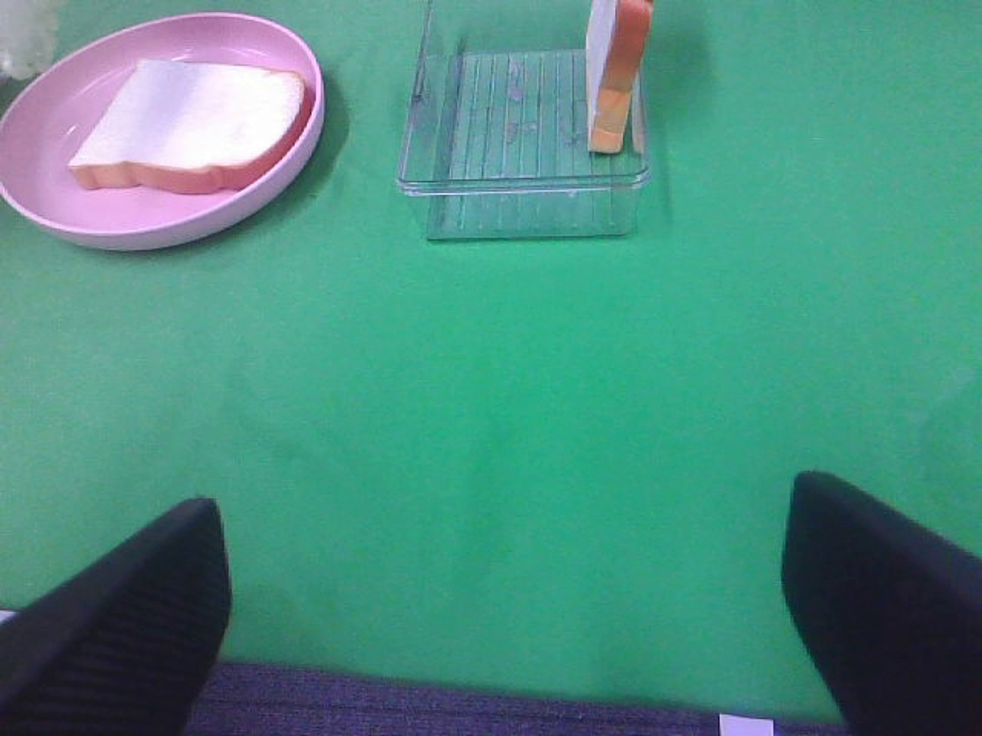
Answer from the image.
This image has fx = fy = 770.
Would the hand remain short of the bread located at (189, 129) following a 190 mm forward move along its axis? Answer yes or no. yes
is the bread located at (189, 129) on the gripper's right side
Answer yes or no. no
